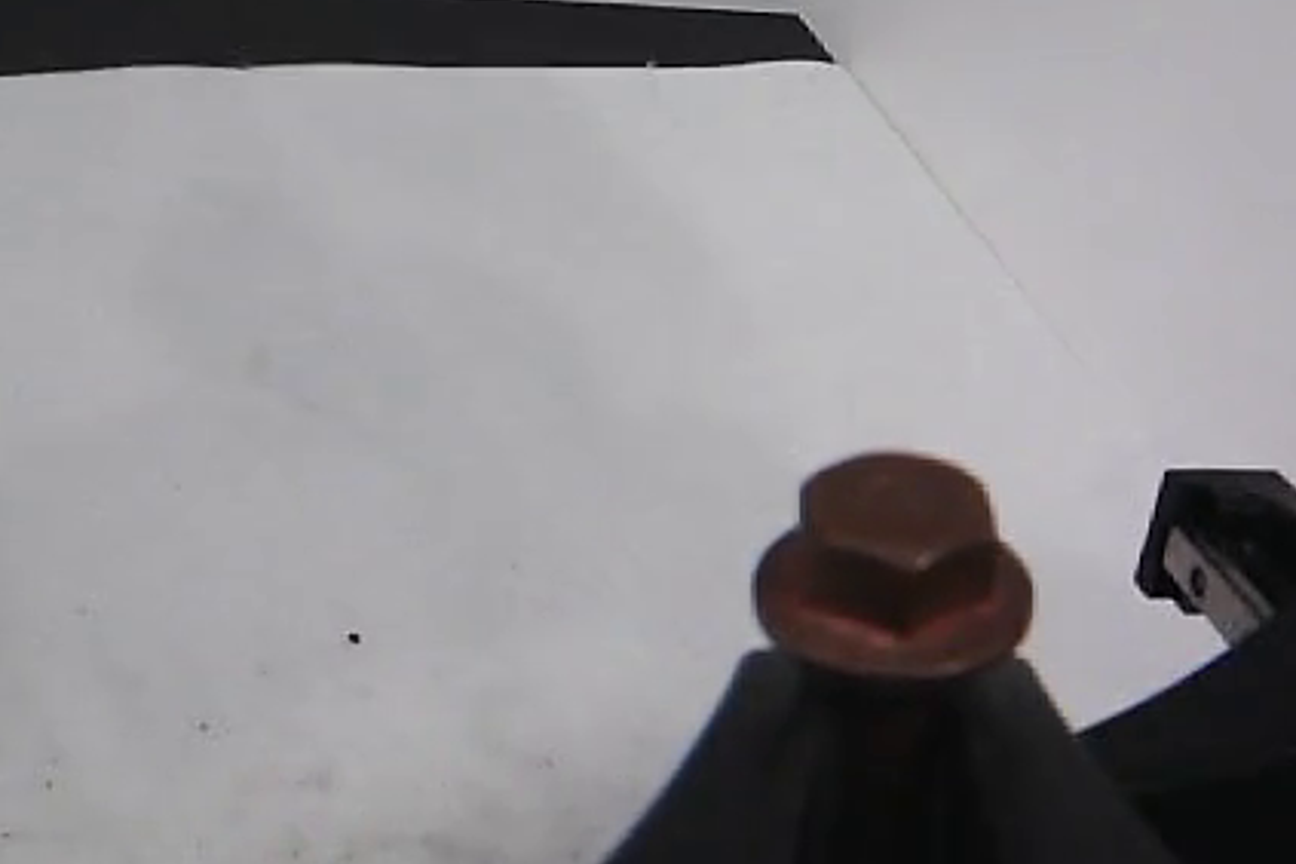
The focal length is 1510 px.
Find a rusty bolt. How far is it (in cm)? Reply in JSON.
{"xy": [899, 583], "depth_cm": 9.7}
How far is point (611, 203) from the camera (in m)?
0.633
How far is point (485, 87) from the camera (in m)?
0.630
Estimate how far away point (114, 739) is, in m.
0.372
